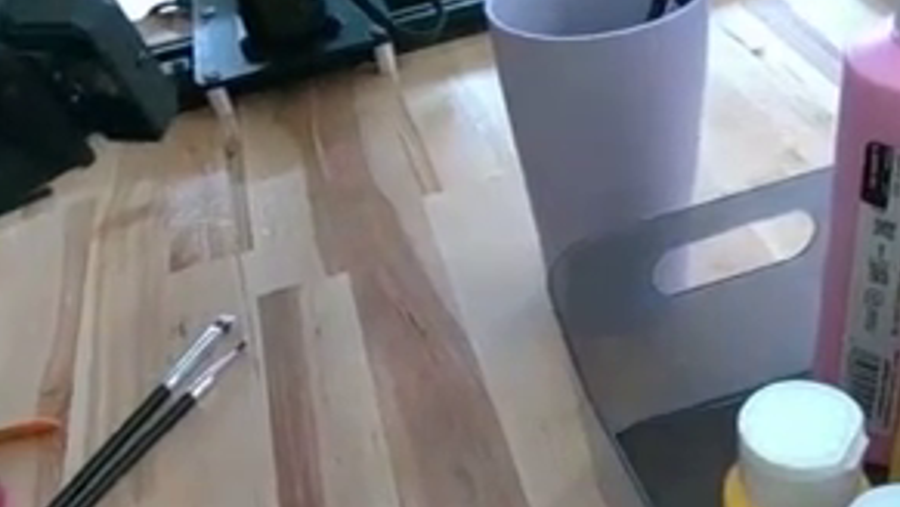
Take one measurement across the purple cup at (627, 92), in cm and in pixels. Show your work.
True size: about 6.9 cm
Opposite edges: (512, 120), (704, 74)
Size in the image = sqrt((704 - 512)^2 + (120 - 74)^2) = 197 px
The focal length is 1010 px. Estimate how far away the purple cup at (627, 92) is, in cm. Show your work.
Depth = focal length * true size / size in the image = 1010 * 6.9 / 197 = 35.4 cm
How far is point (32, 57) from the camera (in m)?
0.33
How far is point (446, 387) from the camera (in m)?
0.40
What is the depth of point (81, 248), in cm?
53.1
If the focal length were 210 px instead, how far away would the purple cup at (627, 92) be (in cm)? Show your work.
Depth = focal length * true size / size in the image = 210 * 6.9 / 197 = 7.4 cm
